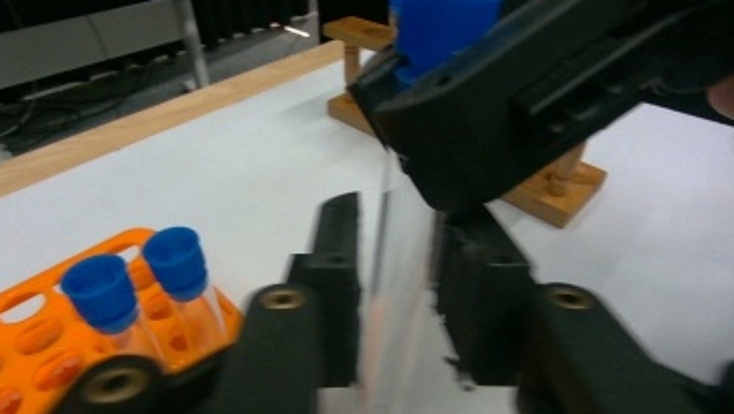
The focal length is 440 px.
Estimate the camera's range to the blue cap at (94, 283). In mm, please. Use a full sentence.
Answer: From where the picture was taken, the blue cap at (94, 283) is about 117 millimetres away.
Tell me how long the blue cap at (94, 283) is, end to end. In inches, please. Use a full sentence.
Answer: Tip to tip, the blue cap at (94, 283) measures about 0.9 inches.
